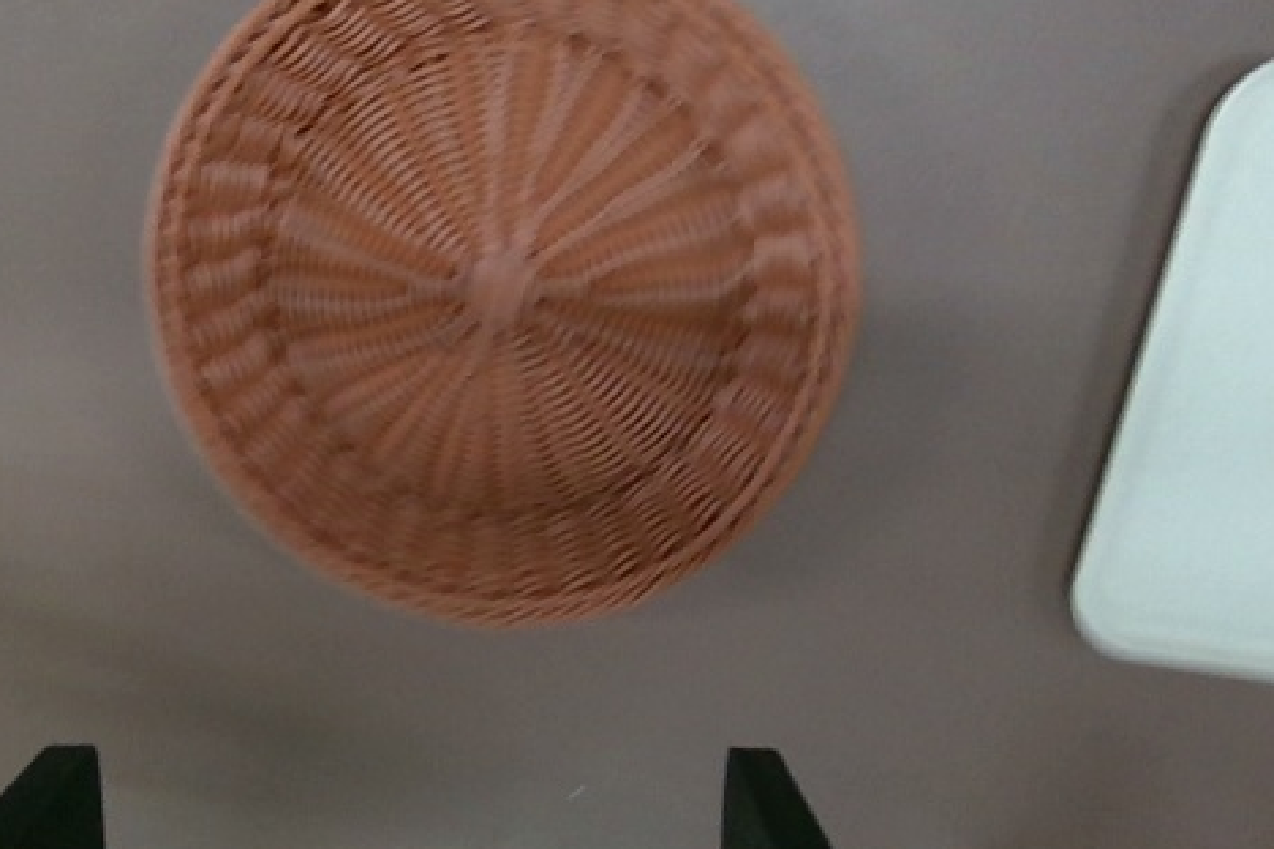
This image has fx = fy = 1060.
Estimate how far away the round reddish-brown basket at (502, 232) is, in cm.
43.6
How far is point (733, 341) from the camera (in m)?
0.468
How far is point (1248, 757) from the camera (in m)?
0.503
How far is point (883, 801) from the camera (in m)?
0.537
